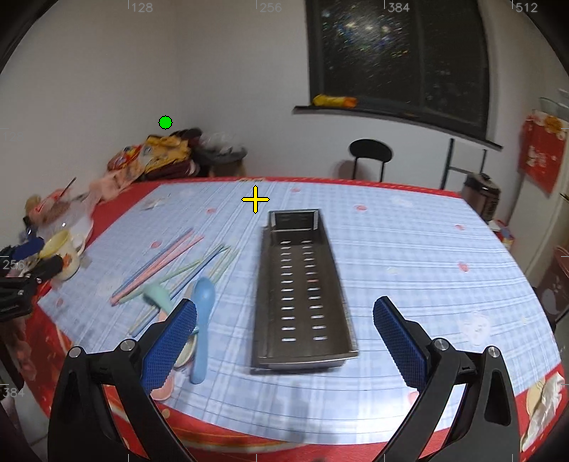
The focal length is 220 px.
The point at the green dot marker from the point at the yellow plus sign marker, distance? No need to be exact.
1012 millimeters
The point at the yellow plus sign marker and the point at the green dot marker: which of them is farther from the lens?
The point at the green dot marker
